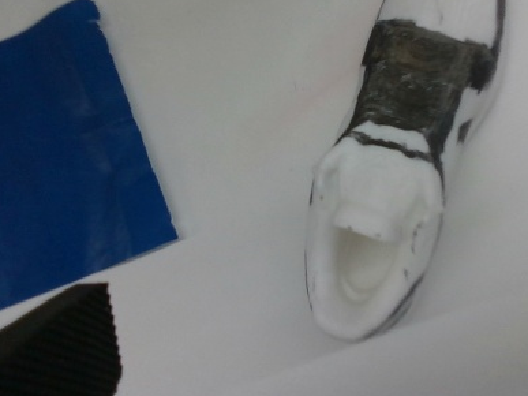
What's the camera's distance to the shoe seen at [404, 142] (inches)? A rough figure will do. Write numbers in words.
Eight inches.
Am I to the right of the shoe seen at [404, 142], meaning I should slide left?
No.
